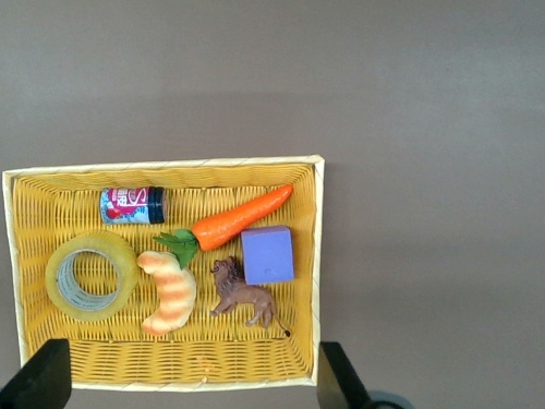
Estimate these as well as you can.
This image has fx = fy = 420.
Turn this photo upside down. Is the gripper then to the left or right of the tape? Return JSON.
Answer:
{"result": "left"}
If I flick the tape sideways toward whichever left-or-right border of the image is farthest, does it go left or right? Return JSON.
Answer:
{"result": "right"}
